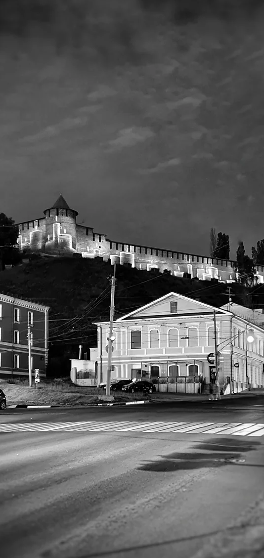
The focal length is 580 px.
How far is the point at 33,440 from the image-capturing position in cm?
1505

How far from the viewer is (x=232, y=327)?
220 feet

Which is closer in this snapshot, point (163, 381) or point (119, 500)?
point (119, 500)

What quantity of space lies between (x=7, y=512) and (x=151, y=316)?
63.9 metres

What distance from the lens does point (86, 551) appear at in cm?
534

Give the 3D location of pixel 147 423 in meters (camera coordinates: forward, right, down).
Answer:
(20.35, 0.55, 5.12)

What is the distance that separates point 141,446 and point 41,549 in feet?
26.7

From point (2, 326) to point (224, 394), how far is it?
27.2 meters

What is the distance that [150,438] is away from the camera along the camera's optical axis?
1512 cm

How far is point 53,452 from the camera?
484 inches

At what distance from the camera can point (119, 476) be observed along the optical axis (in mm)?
9298

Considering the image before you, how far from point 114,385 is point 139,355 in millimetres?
10742

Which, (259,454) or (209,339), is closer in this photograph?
(259,454)

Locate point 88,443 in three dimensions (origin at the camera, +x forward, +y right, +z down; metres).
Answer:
(14.04, -1.06, 4.03)

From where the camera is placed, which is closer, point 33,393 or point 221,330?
point 33,393

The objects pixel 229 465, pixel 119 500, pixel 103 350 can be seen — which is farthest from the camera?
pixel 103 350

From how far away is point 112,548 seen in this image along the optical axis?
5444mm

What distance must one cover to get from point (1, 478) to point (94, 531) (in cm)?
360

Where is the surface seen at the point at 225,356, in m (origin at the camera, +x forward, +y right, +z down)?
(66.20, 10.60, 8.92)

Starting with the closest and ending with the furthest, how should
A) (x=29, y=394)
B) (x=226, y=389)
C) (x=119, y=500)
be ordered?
(x=119, y=500) < (x=29, y=394) < (x=226, y=389)

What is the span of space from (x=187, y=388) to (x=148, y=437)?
149ft

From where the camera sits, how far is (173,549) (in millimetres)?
5443

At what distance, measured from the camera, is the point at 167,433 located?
652 inches
